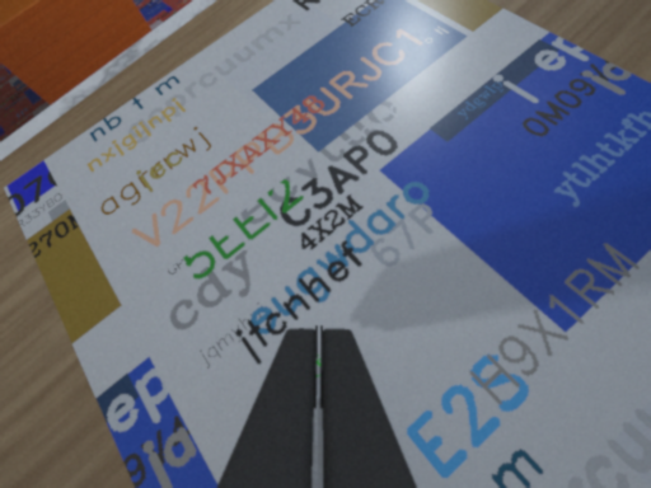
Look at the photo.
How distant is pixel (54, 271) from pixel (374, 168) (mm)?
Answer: It comes to 126 mm.
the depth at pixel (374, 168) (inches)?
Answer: Around 5.1 in.
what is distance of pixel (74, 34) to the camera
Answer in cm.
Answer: Roughly 100.6 cm.
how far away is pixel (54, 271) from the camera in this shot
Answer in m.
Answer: It's 0.134 m away.
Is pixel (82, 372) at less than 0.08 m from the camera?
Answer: No
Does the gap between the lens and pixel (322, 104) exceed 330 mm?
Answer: No
